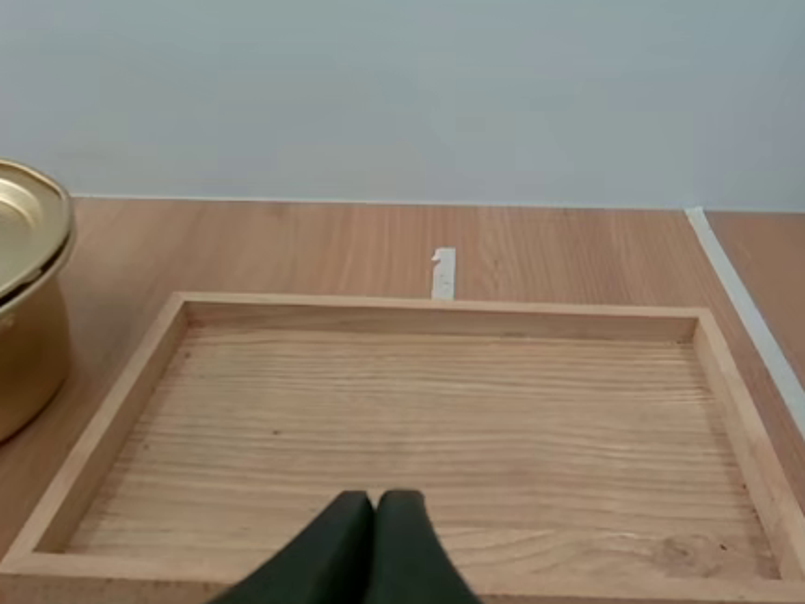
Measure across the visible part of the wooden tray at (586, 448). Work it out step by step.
Physical span: about 25.8 cm
Edges: (69, 456), (785, 480)
Span in pixels = sqrt((785 - 69)^2 + (480 - 456)^2) = 716 px
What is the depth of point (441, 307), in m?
0.341
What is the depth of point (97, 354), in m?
0.346
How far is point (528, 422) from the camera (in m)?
0.300
